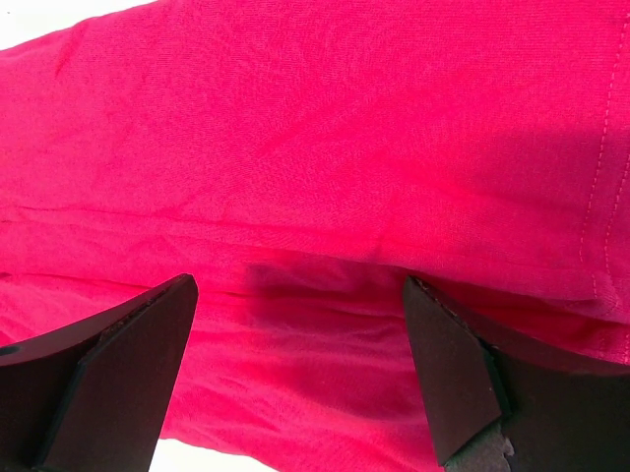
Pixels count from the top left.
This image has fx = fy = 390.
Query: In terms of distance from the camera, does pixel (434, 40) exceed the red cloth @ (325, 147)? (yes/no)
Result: no
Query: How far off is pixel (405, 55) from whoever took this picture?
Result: 0.126 m
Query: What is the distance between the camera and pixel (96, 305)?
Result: 0.231 m
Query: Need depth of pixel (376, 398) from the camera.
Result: 0.173 m
